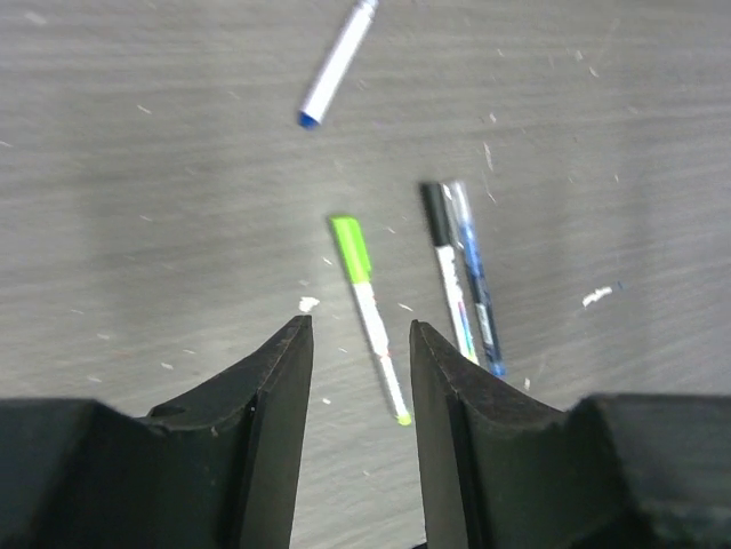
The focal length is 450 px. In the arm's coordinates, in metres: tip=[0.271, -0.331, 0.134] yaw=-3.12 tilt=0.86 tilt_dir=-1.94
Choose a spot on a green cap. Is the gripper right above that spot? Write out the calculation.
Green cap: pixel (346, 228)
Going straight down, the gripper lands at: (278, 286)
Error right in the image ≈ 0.037 m
Error up in the image ≈ 0.033 m
Image right, in the arm's axes = (cos(yaw), sin(yaw)) = (cos(-3.12), sin(-3.12)) = (-1.000, -0.022)
Image up, in the arm's axes = (-sin(yaw), cos(yaw)) = (0.022, -1.000)
Move = error right * image right + error up * image up = 0.037 * (-1.000, -0.022) + 0.033 * (0.022, -1.000) = (-0.036, -0.034) m
New position = tip + move = (0.271, -0.331) + (-0.036, -0.034) = (0.235, -0.365) m
Length of the move = sqrt((-0.036)^2 + (-0.034)^2) = 0.050 m
Lined up (within 0.02 m)? 0.050 >= 0.02, so no
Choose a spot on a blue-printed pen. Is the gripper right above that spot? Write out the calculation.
Blue-printed pen: pixel (455, 191)
Going straight down, the gripper lands at: (278, 286)
Error right in the image ≈ 0.110 m
Error up in the image ≈ 0.057 m
Image right, in the arm's axes = (cos(yaw), sin(yaw)) = (cos(-3.12), sin(-3.12)) = (-1.000, -0.022)
Image up, in the arm's axes = (-sin(yaw), cos(yaw)) = (0.022, -1.000)
Move = error right * image right + error up * image up = 0.110 * (-1.000, -0.022) + 0.057 * (0.022, -1.000) = (-0.109, -0.059) m
New position = tip + move = (0.271, -0.331) + (-0.109, -0.059) = (0.162, -0.390) m
Length of the move = sqrt((-0.109)^2 + (-0.059)^2) = 0.124 m
Lined up (within 0.02 m)? 0.124 >= 0.02, so no
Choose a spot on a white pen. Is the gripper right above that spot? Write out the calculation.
White pen: pixel (331, 74)
Going straight down, the gripper lands at: (278, 286)
Error right in the image ≈ 0.029 m
Error up in the image ≈ 0.116 m
Image right, in the arm's axes = (cos(yaw), sin(yaw)) = (cos(-3.12), sin(-3.12)) = (-1.000, -0.022)
Image up, in the arm's axes = (-sin(yaw), cos(yaw)) = (0.022, -1.000)
Move = error right * image right + error up * image up = 0.029 * (-1.000, -0.022) + 0.116 * (0.022, -1.000) = (-0.026, -0.117) m
New position = tip + move = (0.271, -0.331) + (-0.026, -0.117) = (0.245, -0.448) m
Length of the move = sqrt((-0.026)^2 + (-0.117)^2) = 0.120 m
Lined up (within 0.02 m)? 0.120 >= 0.02, so no
